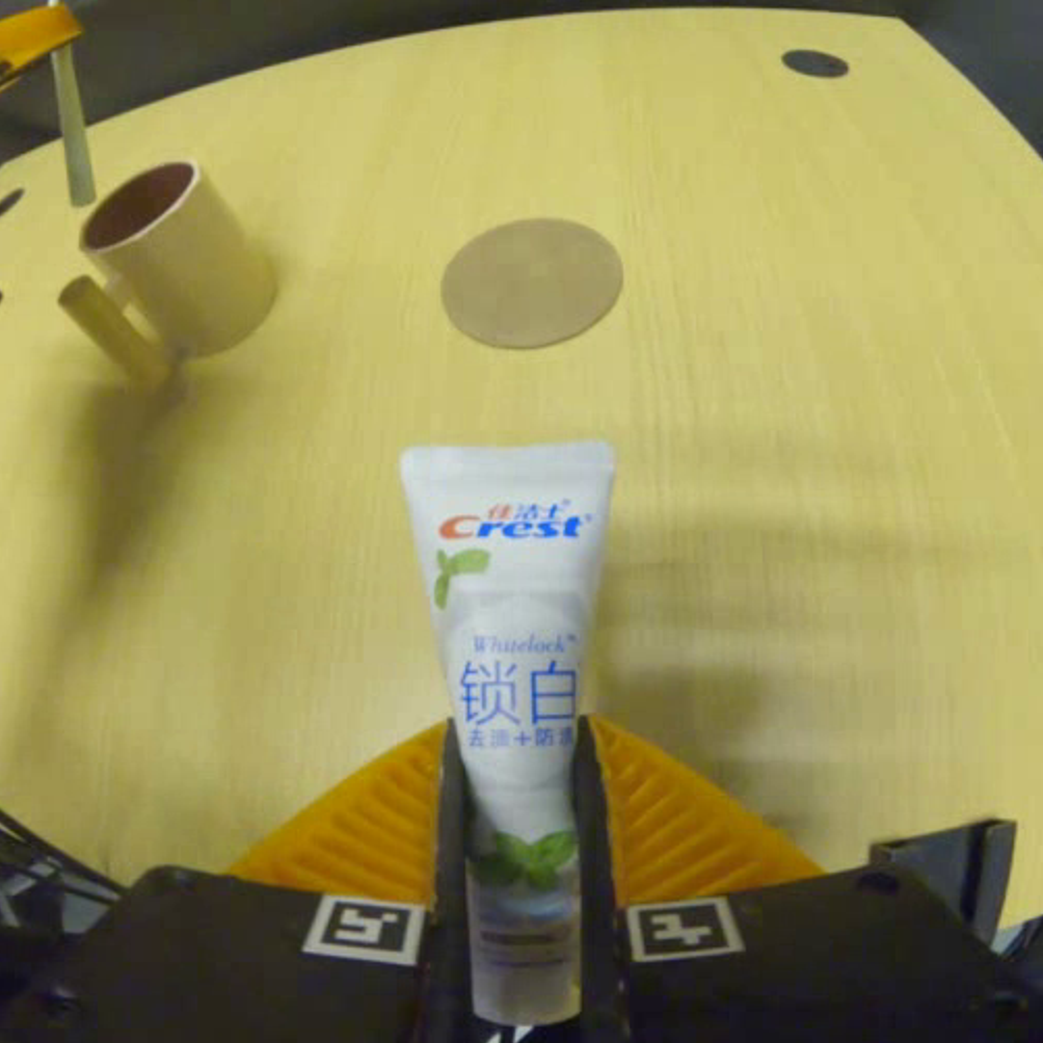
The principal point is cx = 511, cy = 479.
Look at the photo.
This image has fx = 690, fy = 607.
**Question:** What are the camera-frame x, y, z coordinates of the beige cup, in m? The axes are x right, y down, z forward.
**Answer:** -0.175, -0.126, 0.300

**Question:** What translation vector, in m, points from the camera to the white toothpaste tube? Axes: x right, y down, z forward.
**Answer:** -0.002, 0.030, 0.135

